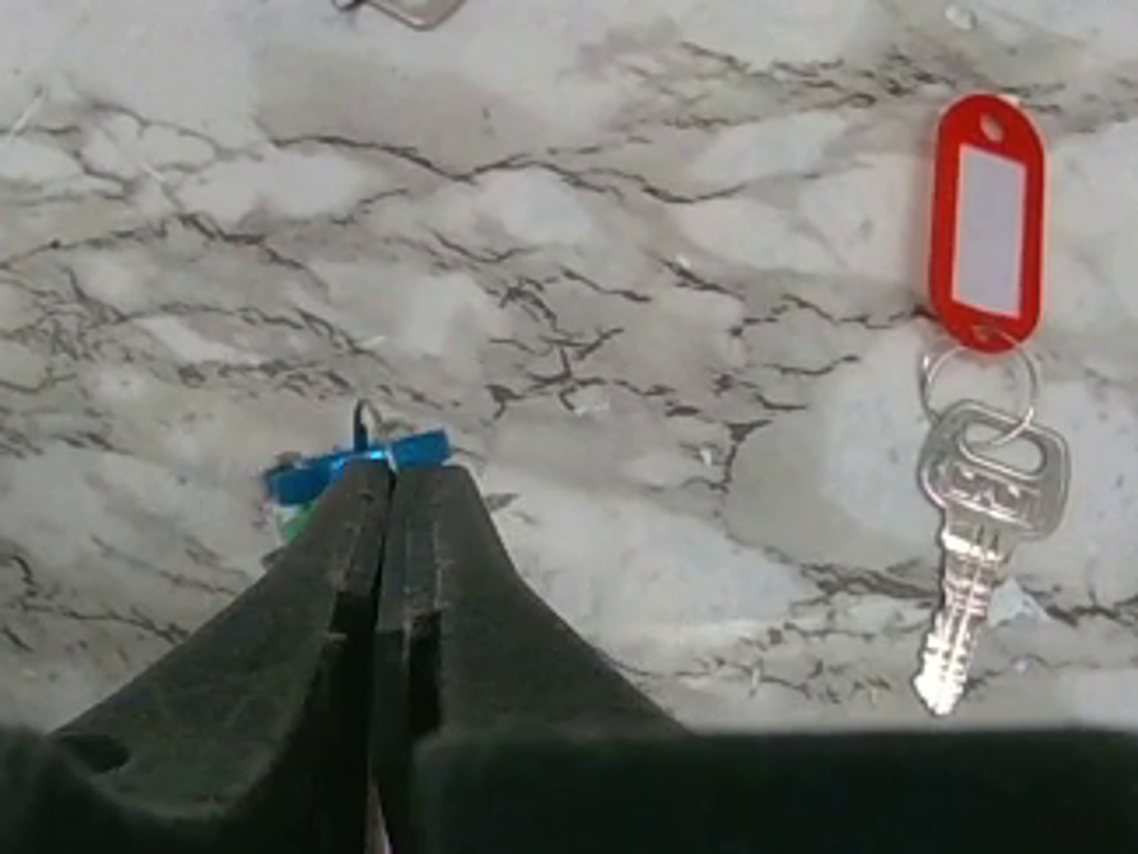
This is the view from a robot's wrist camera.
If the red tag near (x=989, y=204) swapped spots with whatever lies at the centre of the frame, would the centre item head left or right?
Right
Hit the red tag near (x=989, y=204) from its right side, as seen in the image: would it move toward the picture's middle?
Yes
